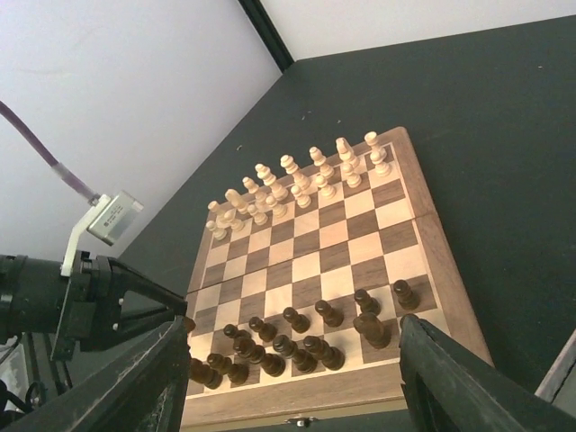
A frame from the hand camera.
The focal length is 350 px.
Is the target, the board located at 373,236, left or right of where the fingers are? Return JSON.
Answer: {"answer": "right"}
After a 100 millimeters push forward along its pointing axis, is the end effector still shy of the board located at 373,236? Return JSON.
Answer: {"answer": true}
